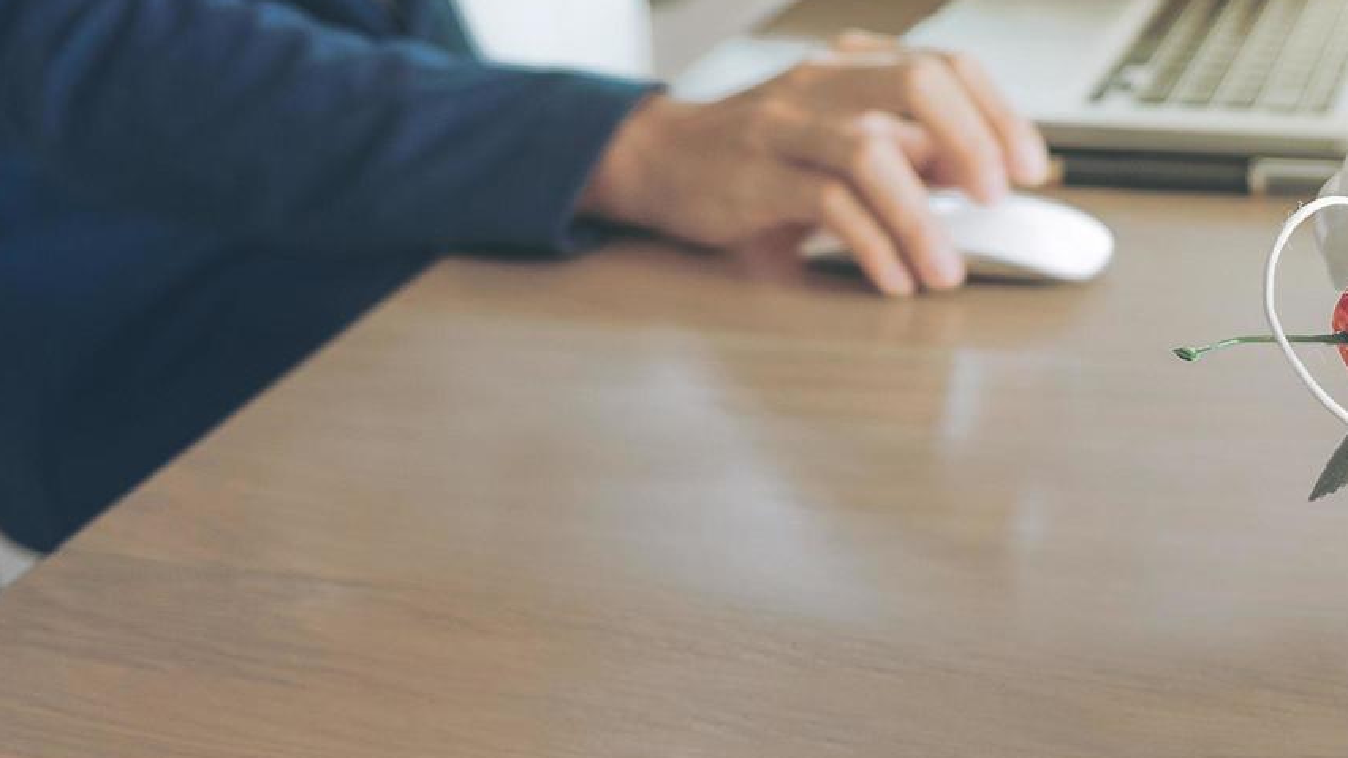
Question: What is the real-world size of the white computer mouse at its longest? Tell me briefly.
Answer: around 0.1 metres

Question: What's the distance to the laptop computer from the camera position? Tell me briefly.
Answer: Around 1.4 metres.

Question: camera to the white computer mouse distance pls
Tell me briefly.
Answer: Roughly 1.2 metres from the viewpoint.

